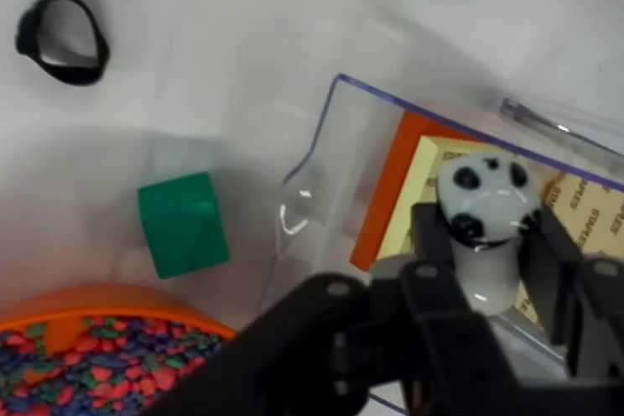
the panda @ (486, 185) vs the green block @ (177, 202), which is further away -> green block
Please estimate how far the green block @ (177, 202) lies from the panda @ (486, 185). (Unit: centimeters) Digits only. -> 13.4
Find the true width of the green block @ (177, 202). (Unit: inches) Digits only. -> 1.1
